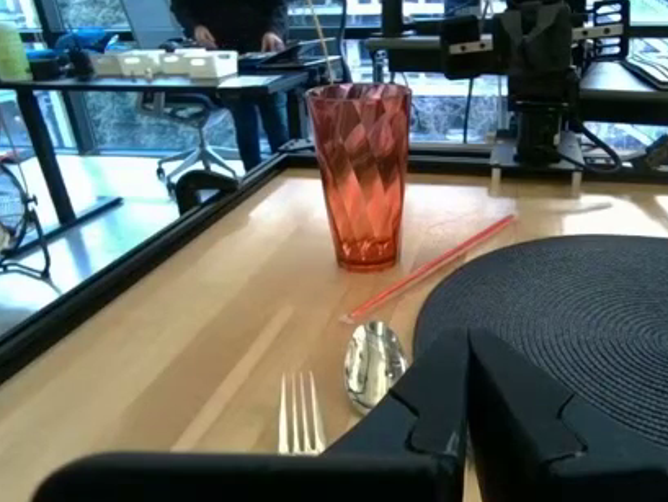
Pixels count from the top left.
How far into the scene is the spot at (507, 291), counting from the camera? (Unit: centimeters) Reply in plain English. It's 45.2 cm away.
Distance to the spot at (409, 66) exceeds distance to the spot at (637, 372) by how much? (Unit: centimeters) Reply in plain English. By about 83.6 cm.
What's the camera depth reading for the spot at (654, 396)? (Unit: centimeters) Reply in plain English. 31.1 cm, roughly.
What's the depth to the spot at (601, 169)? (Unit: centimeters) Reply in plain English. Somewhere near 70.3 cm.
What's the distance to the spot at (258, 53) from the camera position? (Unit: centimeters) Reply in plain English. Around 270.4 cm.
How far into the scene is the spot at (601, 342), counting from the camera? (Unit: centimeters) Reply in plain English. It's about 37.2 cm away.
